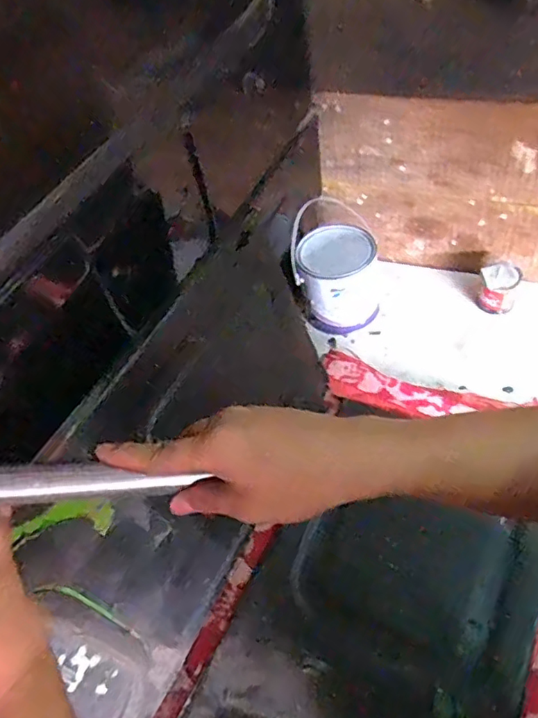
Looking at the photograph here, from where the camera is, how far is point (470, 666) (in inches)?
25.41

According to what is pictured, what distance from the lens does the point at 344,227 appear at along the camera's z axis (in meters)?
0.973

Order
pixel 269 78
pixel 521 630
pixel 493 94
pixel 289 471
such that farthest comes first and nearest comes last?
1. pixel 269 78
2. pixel 493 94
3. pixel 521 630
4. pixel 289 471

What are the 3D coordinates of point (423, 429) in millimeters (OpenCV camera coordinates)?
(99, 45, 343)

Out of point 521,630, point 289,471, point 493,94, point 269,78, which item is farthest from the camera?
point 269,78

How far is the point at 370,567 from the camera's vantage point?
2.356 ft

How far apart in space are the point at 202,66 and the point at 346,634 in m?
0.882

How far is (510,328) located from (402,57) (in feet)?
1.614

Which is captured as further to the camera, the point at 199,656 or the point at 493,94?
the point at 493,94

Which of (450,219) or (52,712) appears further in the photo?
(450,219)

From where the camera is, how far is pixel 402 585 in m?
0.701

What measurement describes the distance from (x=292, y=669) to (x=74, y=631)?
0.282 m

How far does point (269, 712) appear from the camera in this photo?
0.639m

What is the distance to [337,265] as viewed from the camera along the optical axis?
942 millimetres

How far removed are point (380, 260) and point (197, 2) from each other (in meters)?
0.562

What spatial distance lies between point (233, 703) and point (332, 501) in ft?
1.518

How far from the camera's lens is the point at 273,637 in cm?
69.2

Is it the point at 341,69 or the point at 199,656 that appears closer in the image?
the point at 199,656

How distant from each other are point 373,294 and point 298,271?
187 millimetres

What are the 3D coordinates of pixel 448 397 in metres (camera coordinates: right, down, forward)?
(0.294, 0.063, 0.868)

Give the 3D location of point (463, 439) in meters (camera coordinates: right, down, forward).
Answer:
(0.125, 0.052, 0.342)

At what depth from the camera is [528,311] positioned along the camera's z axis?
987 millimetres

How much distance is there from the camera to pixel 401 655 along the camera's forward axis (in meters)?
0.666
